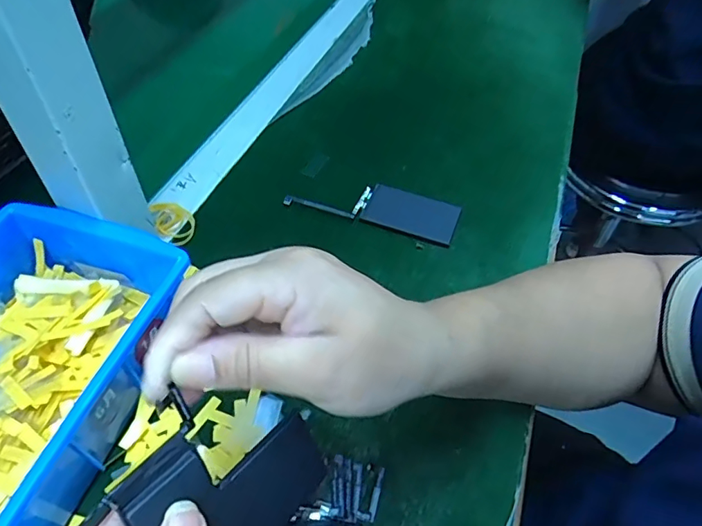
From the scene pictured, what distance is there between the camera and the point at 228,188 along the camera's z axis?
44.1 cm

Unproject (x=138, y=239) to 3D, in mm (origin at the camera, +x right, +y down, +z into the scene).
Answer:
(-135, -15, 312)

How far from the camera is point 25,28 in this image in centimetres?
22.9

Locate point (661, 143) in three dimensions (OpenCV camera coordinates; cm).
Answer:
(49.6, -19.1, 78.6)

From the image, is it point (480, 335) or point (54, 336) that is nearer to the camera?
point (480, 335)

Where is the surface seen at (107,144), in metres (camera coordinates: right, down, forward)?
(-0.152, -0.074, 0.308)

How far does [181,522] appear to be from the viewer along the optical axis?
0.167 meters

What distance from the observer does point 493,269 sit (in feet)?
1.294

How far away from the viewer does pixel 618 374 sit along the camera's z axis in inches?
11.27

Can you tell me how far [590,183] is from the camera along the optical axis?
2.987ft

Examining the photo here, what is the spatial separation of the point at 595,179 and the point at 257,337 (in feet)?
2.882

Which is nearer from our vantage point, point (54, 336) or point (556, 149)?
point (54, 336)

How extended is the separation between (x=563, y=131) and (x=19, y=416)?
1.731ft

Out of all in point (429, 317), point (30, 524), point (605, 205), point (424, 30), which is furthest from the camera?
point (605, 205)

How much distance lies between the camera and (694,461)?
0.228 meters

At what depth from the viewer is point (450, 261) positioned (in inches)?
15.61

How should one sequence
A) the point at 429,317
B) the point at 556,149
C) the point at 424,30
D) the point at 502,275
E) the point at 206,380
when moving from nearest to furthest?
the point at 206,380
the point at 429,317
the point at 502,275
the point at 556,149
the point at 424,30

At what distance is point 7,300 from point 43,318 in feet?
0.112

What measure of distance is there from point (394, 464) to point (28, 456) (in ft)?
0.661

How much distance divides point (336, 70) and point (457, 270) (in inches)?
12.47

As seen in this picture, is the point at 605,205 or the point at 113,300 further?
the point at 605,205

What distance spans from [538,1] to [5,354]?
781mm

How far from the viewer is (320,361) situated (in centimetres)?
17.8
